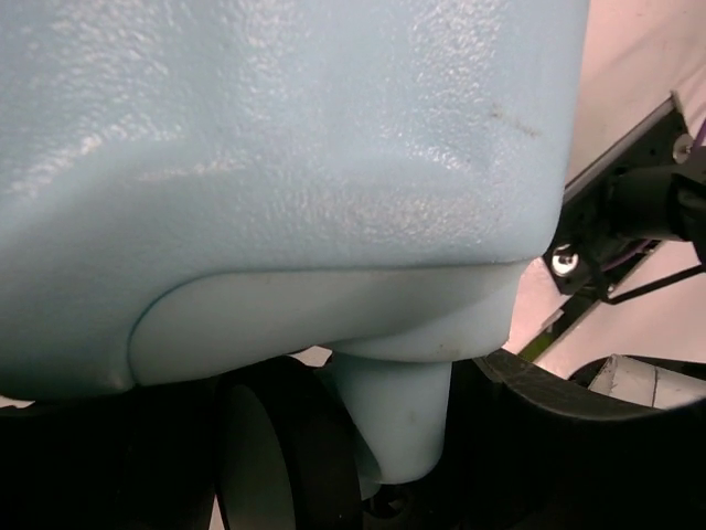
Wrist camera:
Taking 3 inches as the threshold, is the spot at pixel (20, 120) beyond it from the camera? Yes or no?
no

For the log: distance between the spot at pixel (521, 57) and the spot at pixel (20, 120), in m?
My estimate is 0.066 meters.

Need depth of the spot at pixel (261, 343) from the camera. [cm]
I'd estimate 6.6 centimeters.

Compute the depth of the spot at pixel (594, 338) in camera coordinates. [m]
The depth is 0.429 meters.

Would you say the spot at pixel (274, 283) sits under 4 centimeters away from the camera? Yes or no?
no

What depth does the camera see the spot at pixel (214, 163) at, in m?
0.053 meters, roughly.

